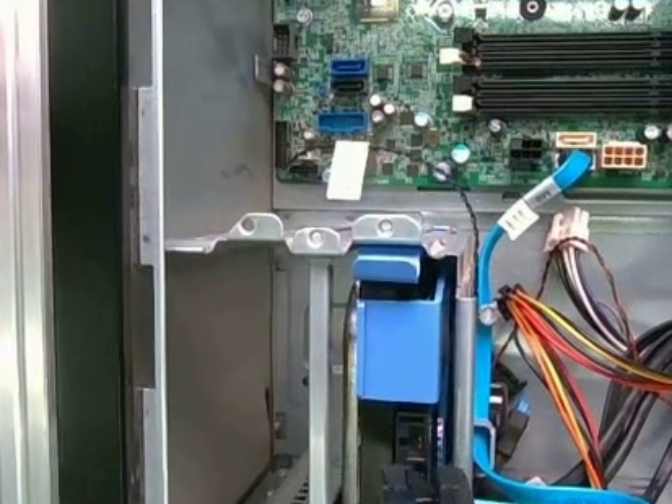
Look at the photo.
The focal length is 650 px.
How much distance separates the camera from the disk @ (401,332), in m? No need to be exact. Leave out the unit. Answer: 0.16
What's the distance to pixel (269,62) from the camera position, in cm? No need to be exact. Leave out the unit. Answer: 30
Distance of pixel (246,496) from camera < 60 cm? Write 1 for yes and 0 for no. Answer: 1
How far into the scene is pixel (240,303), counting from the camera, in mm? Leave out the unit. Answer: 287
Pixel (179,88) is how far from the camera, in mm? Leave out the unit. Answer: 231
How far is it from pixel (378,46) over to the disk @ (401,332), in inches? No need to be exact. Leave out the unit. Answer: 7
